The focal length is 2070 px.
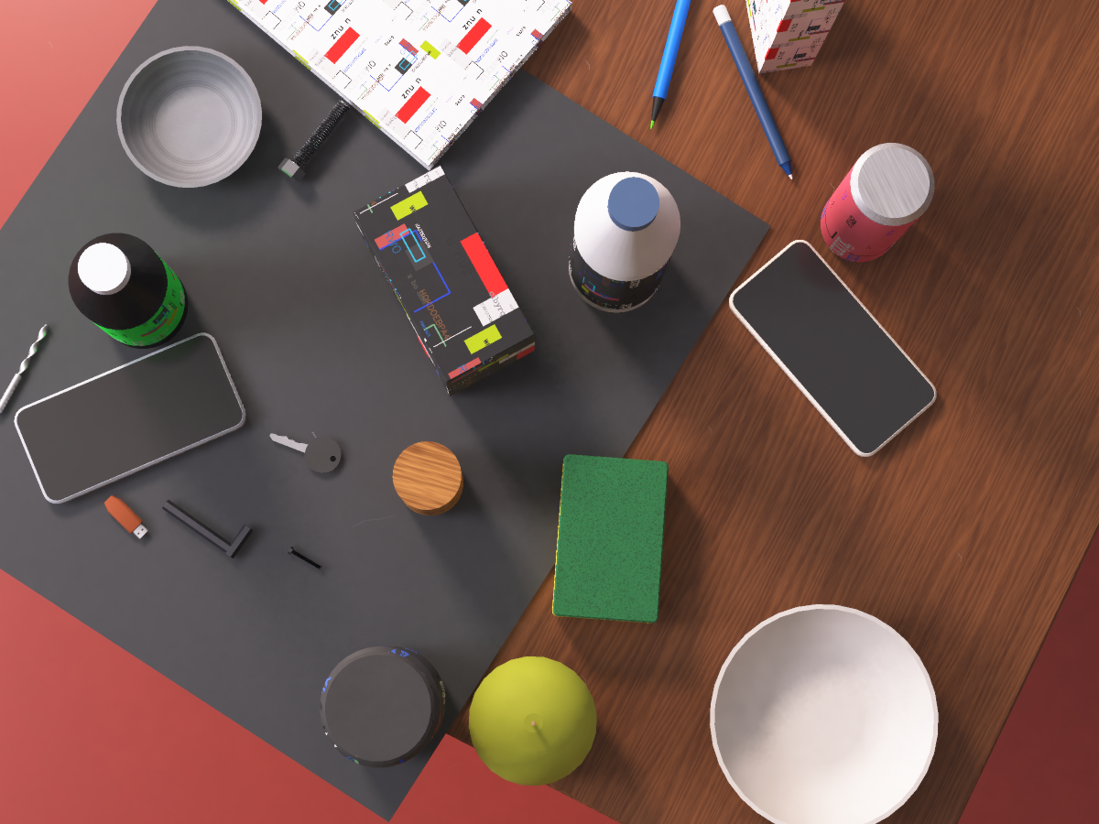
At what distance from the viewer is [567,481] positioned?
1.374 meters

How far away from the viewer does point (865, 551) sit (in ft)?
4.604

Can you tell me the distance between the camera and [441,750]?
203.7 cm

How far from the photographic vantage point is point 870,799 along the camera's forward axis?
53.82 inches

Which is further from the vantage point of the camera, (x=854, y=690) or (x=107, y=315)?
(x=854, y=690)

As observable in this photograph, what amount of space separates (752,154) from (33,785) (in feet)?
3.383

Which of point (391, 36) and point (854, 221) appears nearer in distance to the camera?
point (854, 221)

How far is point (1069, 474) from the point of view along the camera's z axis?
1412mm

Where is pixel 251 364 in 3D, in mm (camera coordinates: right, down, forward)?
(-202, -32, 1407)

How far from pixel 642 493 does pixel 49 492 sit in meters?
0.396

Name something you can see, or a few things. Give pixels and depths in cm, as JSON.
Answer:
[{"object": "plug", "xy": [125, 516], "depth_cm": 138.9}, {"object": "pen", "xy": [753, 89], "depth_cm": 142.8}]

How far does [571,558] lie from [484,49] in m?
0.353

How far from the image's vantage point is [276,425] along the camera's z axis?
4.602 ft

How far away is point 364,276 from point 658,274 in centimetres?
21.9

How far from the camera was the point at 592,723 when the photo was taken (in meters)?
1.332

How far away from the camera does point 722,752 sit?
53.43 inches

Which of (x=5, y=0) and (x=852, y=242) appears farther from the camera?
(x=5, y=0)

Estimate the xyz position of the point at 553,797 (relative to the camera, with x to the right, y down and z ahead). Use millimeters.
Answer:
(4, 379, 2034)
